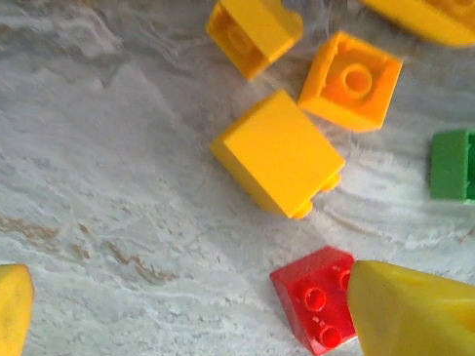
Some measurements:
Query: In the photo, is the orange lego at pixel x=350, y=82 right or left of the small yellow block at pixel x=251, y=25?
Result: right
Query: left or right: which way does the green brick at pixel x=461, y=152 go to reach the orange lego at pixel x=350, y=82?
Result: left
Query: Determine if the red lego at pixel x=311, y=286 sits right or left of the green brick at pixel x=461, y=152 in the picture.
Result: left
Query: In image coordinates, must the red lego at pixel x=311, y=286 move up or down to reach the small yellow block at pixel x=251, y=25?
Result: up
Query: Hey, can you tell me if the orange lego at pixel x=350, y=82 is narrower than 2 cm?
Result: no
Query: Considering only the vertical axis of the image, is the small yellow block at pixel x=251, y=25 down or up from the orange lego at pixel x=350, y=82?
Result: up
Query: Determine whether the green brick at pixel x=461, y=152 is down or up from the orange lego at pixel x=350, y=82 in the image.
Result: down
